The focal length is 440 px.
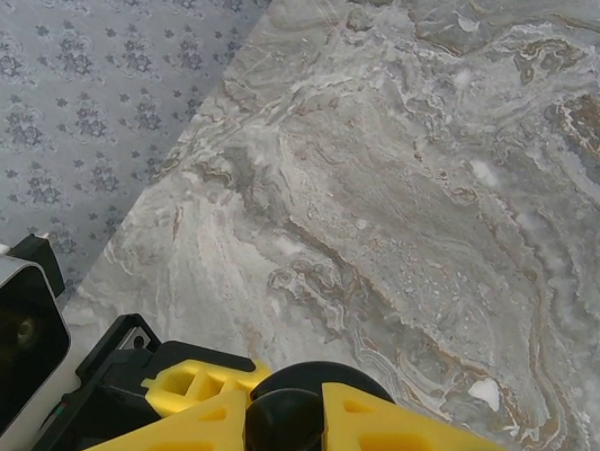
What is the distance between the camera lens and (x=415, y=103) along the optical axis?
1.472ft

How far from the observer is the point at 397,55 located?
0.489 m

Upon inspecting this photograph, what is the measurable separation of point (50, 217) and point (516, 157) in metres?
0.585

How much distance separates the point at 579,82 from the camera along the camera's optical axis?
14.57 inches

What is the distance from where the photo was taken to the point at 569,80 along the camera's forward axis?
37.6 centimetres

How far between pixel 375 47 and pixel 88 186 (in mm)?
439

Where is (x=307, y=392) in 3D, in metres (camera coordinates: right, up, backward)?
(0.002, -0.034, -0.089)

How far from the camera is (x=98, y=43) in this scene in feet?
1.896

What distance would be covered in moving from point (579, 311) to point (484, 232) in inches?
3.42

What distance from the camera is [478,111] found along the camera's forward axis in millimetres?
408

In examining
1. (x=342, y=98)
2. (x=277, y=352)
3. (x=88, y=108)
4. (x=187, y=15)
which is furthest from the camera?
(x=187, y=15)

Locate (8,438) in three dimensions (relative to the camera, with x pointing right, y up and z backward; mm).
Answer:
(-95, -69, -135)

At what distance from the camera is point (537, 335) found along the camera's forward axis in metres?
0.306

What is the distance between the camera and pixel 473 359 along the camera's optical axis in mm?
320

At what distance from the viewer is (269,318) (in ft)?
1.399

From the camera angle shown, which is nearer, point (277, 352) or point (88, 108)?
point (277, 352)

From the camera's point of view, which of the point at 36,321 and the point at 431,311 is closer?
the point at 36,321

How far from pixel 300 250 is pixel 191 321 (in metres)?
0.147

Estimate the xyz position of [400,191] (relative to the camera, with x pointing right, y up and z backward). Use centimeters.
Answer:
(9.3, 3.2, -41.4)

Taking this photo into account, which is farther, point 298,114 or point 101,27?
point 101,27

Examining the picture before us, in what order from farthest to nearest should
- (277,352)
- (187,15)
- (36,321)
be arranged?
(187,15) → (277,352) → (36,321)

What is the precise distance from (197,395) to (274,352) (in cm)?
26.9

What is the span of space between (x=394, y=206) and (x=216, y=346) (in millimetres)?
225
